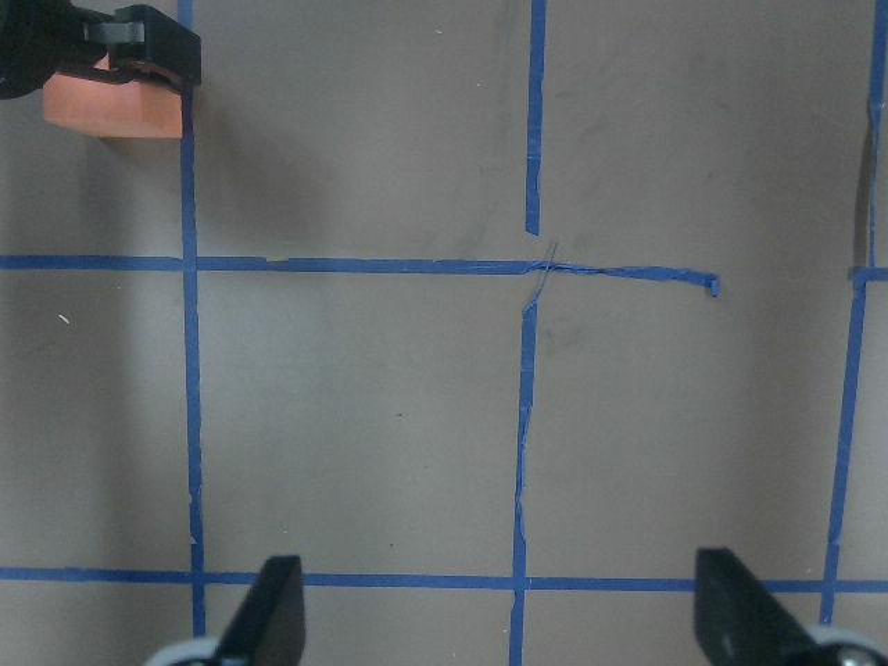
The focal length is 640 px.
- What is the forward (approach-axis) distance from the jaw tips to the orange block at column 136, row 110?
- Around 9.9 in forward.
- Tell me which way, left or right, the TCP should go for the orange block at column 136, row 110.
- Going by the photo, left.
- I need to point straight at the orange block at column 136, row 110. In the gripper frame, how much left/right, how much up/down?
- It's 8.0 in left and 6.8 in up.
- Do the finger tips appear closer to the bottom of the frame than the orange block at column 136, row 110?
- Yes.
